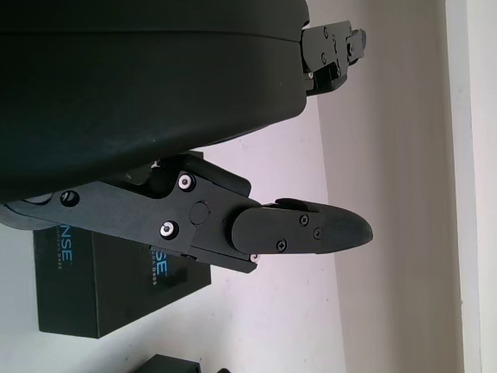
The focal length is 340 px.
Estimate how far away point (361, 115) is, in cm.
45.4
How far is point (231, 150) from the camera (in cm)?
27.8
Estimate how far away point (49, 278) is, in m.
0.140
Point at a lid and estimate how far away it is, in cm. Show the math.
Location: (111, 285)
Opposite edges: (35, 277), (186, 295)
Span in pixels = √((186 - 35)² + (295 - 277)²) = 152 px
Actual span ≈ 6.8 cm
Depth = focal length · actual span / span in pixels = 340 · 6.8 / 152 = 15.2 cm
